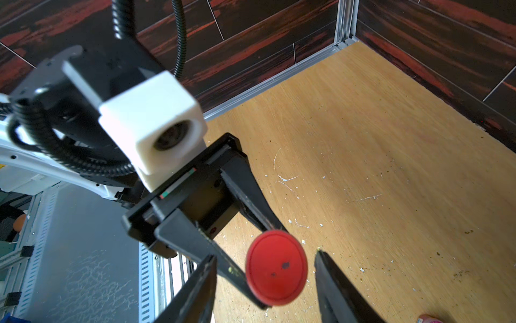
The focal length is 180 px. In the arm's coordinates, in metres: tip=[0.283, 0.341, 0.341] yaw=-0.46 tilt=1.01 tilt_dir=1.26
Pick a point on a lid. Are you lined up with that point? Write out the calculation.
Lid: pixel (276, 269)
Where the gripper would land if it went straight down: (262, 262)
Error right in the picture ≈ 0.007 m
Error up in the picture ≈ -0.002 m
Picture right, in the arm's axes = (cos(yaw), sin(yaw)) = (cos(-0.46), sin(-0.46)) = (0.896, -0.444)
Picture up, in the arm's axes = (-sin(yaw), cos(yaw)) = (0.444, 0.896)
Move = error right × picture right + error up × picture up = 0.007 × (0.896, -0.444) + (-0.002) × (0.444, 0.896) = (0.005, -0.005) m
Goal = tip + move = (0.283, 0.341) + (0.005, -0.005) = (0.288, 0.336) m
Length of the move = √(0.005² + (-0.005)²) = 0.007 m
Lined up (within 0.02 m)? 0.007 < 0.02, so yes
